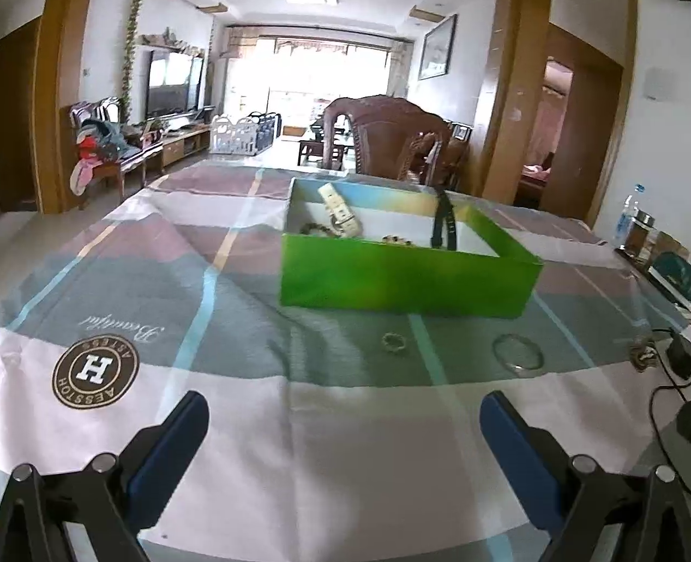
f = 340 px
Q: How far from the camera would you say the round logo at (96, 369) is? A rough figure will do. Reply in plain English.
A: Along the camera's viewing axis, the round logo at (96, 369) is 20 cm out.
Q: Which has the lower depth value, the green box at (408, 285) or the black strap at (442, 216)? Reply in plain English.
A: Between the green box at (408, 285) and the black strap at (442, 216), the one more in the foreground is the green box.
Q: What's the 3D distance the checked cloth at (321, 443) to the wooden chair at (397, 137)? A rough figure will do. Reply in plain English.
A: The checked cloth at (321, 443) and the wooden chair at (397, 137) are 110 cm apart.
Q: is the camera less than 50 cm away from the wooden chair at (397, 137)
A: no
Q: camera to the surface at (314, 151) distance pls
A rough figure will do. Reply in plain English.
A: The surface at (314, 151) is at a depth of 364 cm.
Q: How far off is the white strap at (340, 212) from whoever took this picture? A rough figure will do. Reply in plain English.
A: The white strap at (340, 212) sits 42 cm from the camera.
